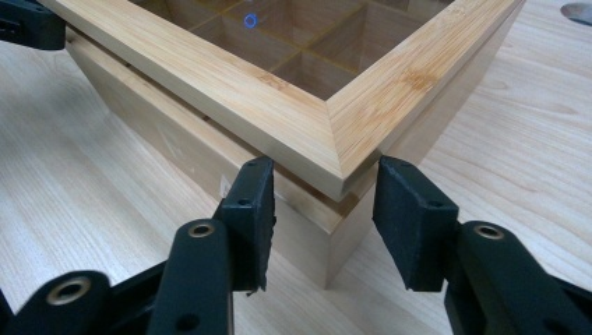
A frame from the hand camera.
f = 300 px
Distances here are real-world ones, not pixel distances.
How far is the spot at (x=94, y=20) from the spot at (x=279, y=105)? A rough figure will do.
5 in
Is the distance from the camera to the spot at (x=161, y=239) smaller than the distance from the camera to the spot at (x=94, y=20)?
no
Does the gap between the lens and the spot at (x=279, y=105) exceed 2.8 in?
yes
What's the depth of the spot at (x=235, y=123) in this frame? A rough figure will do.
4 in
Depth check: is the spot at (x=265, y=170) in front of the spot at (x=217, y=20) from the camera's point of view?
yes
